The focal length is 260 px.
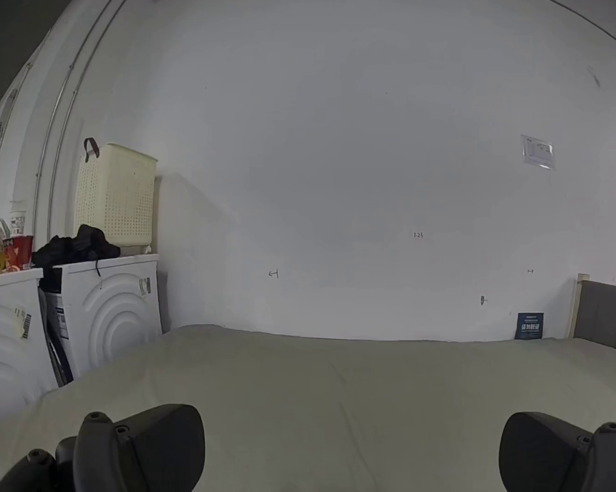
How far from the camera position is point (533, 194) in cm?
97.5

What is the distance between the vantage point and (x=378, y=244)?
3.704 feet

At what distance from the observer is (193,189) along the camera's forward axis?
132.0cm

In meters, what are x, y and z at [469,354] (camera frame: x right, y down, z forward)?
(0.619, 0.410, 0.824)

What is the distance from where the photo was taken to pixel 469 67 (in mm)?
1040

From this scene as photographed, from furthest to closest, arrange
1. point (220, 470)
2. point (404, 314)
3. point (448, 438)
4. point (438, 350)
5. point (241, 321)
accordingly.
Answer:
1. point (241, 321)
2. point (404, 314)
3. point (438, 350)
4. point (448, 438)
5. point (220, 470)

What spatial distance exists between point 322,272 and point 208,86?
125.8 centimetres

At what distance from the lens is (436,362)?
0.779 metres

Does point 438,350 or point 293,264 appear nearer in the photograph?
point 438,350

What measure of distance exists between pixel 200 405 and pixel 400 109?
1.376 meters

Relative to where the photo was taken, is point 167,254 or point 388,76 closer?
point 388,76

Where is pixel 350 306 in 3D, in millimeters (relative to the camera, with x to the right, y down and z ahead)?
(186, 272, 1145)

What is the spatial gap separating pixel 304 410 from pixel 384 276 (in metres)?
0.727

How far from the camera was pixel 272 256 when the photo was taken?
1.223m

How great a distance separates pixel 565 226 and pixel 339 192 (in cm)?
120.5

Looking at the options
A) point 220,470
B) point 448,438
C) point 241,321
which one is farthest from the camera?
point 241,321

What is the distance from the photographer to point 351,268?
1.149 m

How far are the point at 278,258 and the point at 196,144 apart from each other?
30.87 inches

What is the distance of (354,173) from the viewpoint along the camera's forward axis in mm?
1156

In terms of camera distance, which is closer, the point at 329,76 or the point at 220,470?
the point at 220,470

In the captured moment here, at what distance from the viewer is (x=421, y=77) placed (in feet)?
3.593

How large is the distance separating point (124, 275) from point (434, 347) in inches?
52.96

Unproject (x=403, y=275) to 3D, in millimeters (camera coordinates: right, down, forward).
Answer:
(419, 126, 1102)
